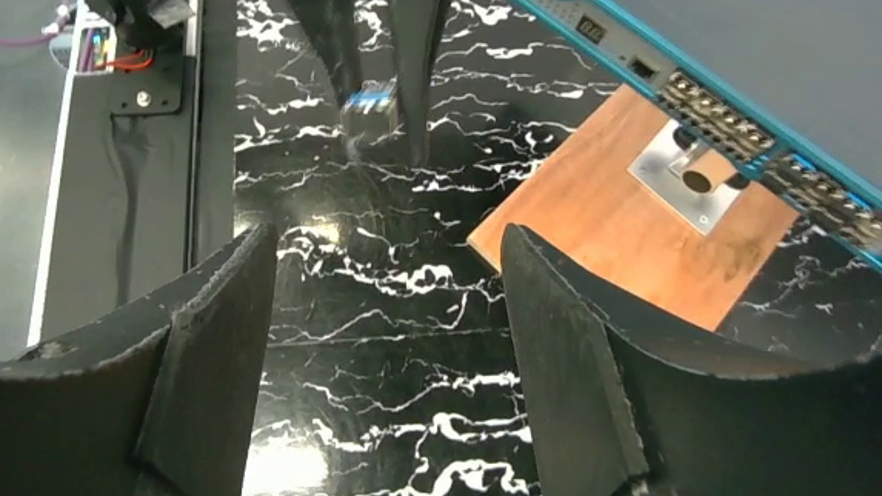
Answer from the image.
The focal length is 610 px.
1. The port located at 638,65, relative to the gripper: left side or right side? Tell me briefly.
Should be right.
2. how far is the port located at 638,65 in front of gripper along the direction its pointing
Give it in millimetres. Tell me briefly.
172 mm along the approach axis.
